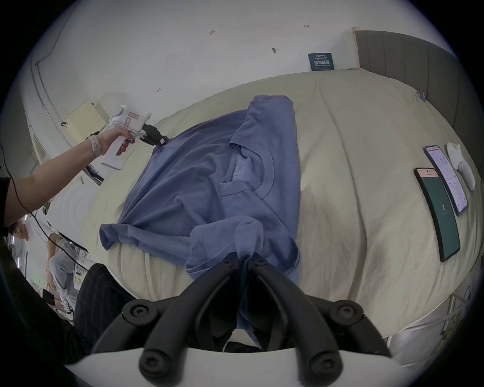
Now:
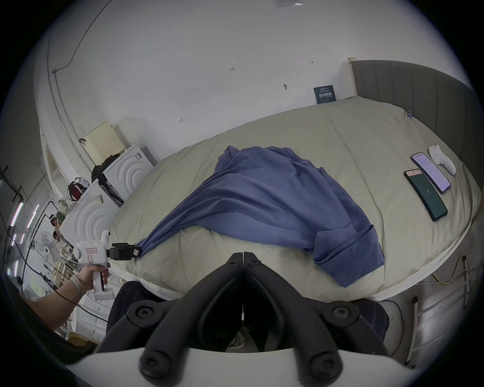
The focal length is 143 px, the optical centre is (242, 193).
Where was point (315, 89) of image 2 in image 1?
[310, 55]
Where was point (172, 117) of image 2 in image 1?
[150, 88]
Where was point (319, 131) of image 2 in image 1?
[300, 96]
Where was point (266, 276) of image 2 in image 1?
on the gripper
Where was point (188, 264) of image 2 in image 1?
[123, 256]
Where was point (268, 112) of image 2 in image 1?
[253, 78]
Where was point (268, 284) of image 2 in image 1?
on the gripper
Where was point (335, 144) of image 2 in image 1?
[318, 113]
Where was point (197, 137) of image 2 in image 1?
[176, 107]
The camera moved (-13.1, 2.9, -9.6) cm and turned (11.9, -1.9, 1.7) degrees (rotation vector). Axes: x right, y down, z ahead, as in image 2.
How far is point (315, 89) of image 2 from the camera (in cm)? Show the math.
In image 1: (310, 55)
Lens distortion: too large to triangulate
Depth ~ 84.2 cm
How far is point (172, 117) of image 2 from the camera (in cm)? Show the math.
In image 1: (150, 88)
Lens distortion: too large to triangulate
Depth ~ 116.5 cm
